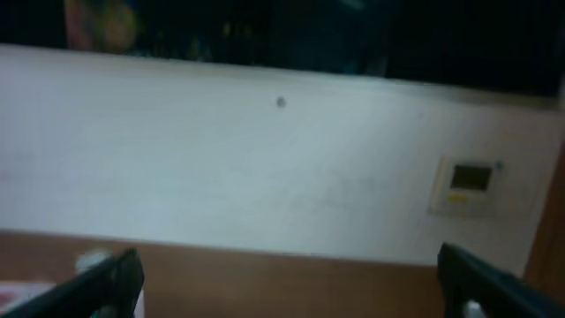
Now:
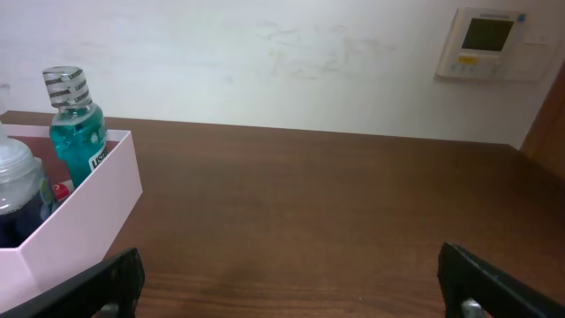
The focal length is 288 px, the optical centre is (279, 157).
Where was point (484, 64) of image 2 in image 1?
[472, 201]
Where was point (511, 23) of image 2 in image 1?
[490, 169]
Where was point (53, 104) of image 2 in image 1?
hidden
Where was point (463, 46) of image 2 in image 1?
[451, 187]
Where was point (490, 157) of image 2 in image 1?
hidden
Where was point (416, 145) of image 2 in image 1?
[417, 274]
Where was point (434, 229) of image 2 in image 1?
out of view
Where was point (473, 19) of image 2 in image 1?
[456, 166]
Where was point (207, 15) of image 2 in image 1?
[223, 158]
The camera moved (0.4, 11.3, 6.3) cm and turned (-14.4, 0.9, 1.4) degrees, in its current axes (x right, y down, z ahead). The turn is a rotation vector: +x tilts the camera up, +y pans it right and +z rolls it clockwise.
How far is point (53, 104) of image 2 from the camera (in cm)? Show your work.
In image 1: hidden, so can't triangulate
Estimated depth: about 25.9 cm
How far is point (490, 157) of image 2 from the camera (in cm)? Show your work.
In image 1: hidden, so can't triangulate
Estimated depth: about 59.5 cm
